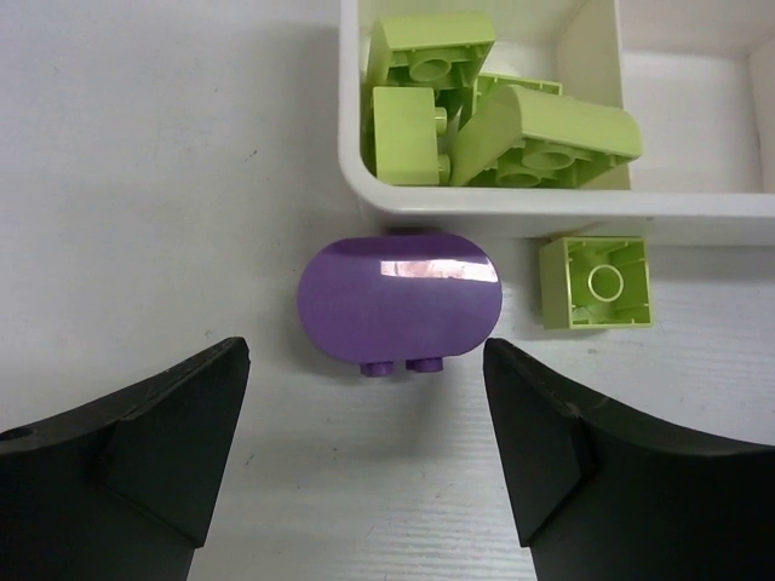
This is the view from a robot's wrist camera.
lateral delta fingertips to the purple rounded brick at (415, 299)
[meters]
0.013 m to the right
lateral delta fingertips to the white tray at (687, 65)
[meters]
0.131 m to the right
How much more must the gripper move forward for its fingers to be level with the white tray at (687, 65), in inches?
4.6 in
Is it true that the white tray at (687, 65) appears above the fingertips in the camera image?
yes
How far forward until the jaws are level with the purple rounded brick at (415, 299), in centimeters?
0.6 cm
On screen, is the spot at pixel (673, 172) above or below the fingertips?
above
